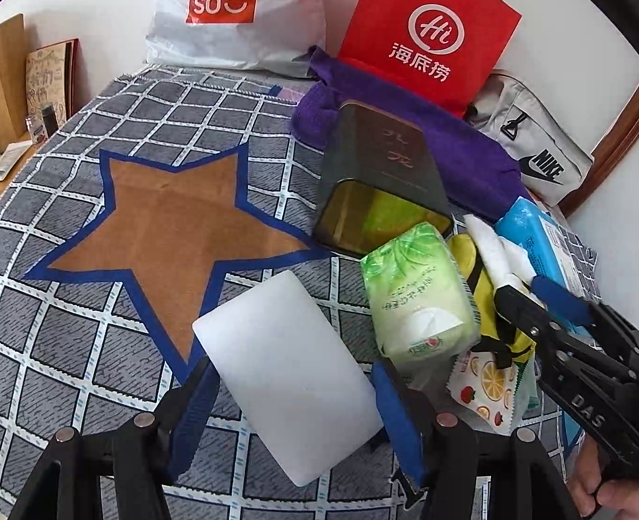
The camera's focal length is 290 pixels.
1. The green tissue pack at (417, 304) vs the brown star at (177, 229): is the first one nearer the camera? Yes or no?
Yes
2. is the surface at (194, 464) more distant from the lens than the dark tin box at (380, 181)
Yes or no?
No
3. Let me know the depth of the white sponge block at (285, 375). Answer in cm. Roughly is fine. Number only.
10
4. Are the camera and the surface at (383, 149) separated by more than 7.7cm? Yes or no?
Yes
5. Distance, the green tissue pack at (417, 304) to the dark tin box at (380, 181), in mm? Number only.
69
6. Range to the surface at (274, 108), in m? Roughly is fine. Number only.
0.28
